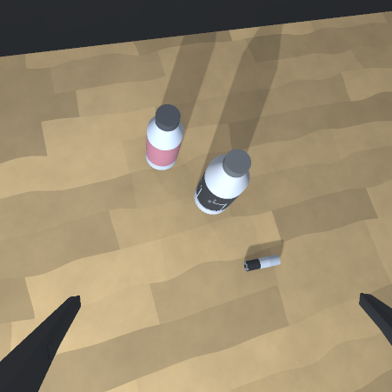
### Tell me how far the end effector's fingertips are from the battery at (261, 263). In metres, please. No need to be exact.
0.36

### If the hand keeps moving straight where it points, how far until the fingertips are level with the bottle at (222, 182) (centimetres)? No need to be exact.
27

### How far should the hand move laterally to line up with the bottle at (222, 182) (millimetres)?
27 to the right

